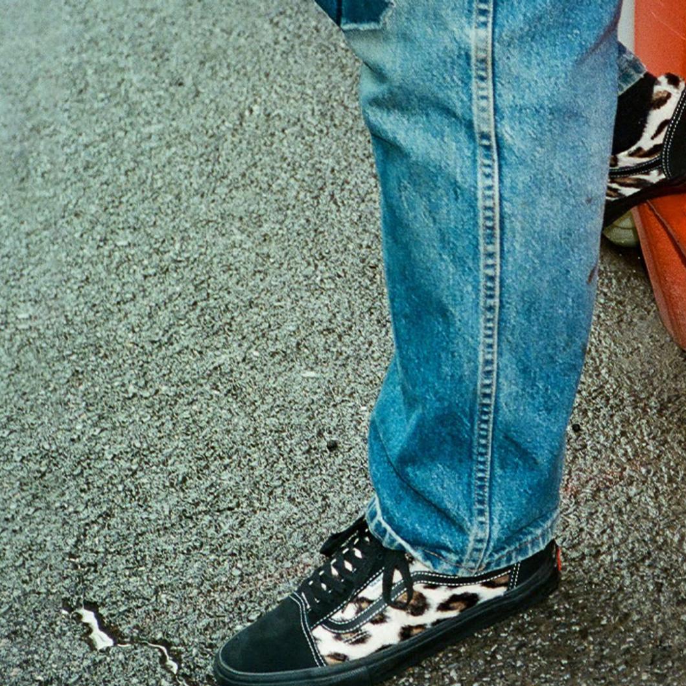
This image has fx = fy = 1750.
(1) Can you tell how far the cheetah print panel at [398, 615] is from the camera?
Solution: 137 centimeters
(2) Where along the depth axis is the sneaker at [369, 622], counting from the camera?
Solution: 137 centimeters
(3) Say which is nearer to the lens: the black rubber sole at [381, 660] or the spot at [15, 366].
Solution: the black rubber sole at [381, 660]
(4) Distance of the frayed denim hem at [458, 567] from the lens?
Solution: 134 centimeters
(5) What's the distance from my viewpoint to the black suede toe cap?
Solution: 137 centimeters
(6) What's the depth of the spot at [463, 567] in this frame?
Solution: 134 centimeters
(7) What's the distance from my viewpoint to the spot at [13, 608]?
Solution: 147 centimeters
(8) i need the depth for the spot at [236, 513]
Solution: 154 centimeters
